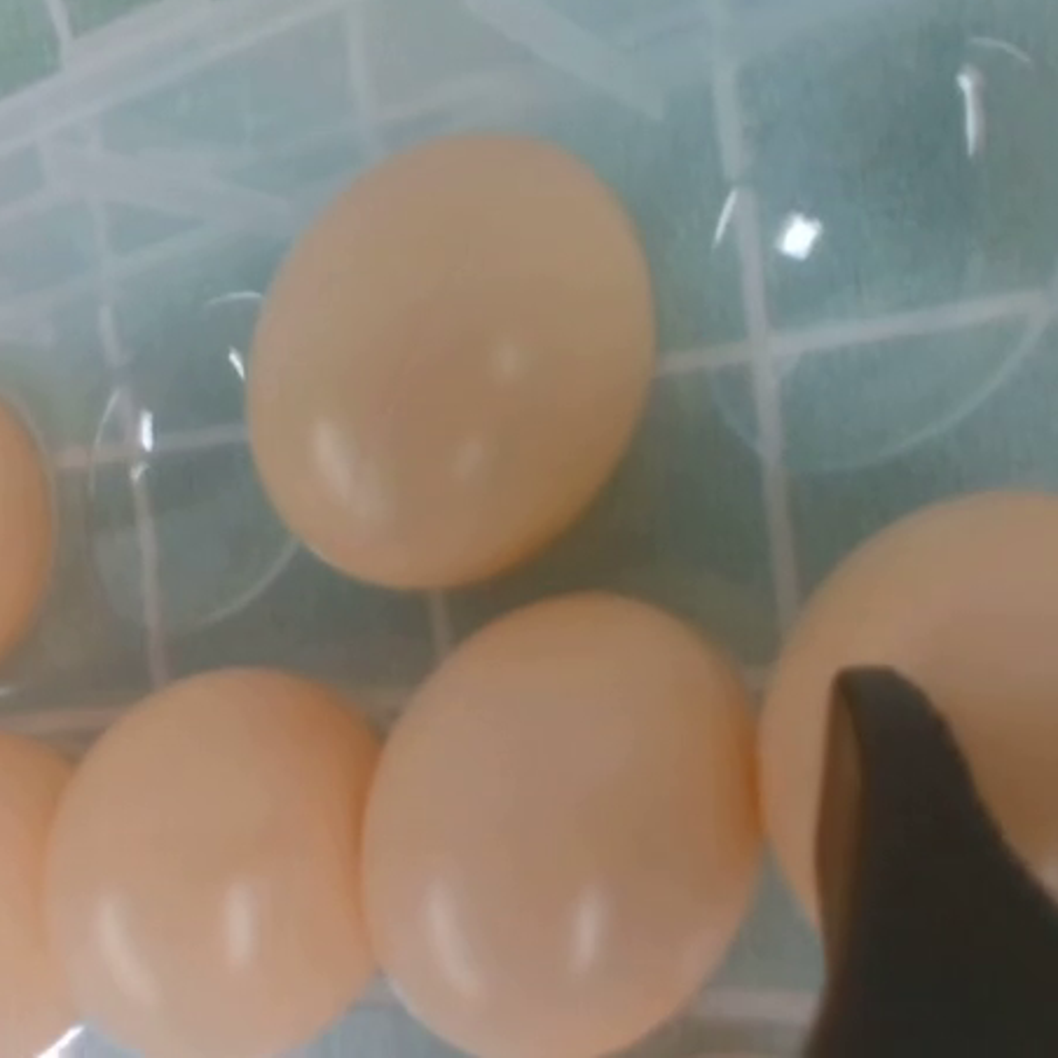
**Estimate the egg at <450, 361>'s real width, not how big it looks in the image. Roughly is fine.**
It's about 2 inches across.

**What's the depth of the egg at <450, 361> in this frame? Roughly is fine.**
Somewhere near 6 inches.

